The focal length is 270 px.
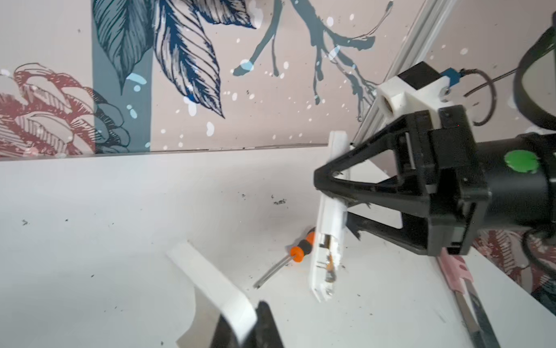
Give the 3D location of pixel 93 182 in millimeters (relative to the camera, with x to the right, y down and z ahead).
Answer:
(-254, 11, 346)

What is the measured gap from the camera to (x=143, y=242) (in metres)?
0.311

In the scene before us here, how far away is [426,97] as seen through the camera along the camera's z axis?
0.239m

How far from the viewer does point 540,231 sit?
189mm

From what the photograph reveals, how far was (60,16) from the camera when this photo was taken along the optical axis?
306mm

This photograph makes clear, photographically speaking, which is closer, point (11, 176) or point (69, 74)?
point (11, 176)

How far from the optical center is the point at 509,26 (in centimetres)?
54.6

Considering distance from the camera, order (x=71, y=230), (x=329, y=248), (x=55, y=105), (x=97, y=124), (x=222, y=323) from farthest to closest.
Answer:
(x=97, y=124), (x=55, y=105), (x=71, y=230), (x=329, y=248), (x=222, y=323)

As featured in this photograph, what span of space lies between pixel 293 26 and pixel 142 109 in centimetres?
30.6

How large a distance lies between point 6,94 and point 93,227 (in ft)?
0.700

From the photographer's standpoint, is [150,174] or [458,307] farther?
[458,307]

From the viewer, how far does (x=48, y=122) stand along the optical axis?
14.11 inches

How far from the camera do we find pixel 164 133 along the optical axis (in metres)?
0.472

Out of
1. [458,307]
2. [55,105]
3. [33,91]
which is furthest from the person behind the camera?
[458,307]

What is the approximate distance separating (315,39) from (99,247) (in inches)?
19.48

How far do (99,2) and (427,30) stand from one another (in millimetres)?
653

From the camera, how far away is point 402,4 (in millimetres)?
599

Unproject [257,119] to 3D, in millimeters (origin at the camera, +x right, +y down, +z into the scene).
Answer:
(-48, -109, 579)

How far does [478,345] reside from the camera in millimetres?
378

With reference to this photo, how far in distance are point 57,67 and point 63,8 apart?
73 mm

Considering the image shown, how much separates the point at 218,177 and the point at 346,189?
0.288m

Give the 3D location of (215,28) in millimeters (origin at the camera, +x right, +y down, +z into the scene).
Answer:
(-104, -222, 426)

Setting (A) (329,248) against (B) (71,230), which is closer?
(A) (329,248)
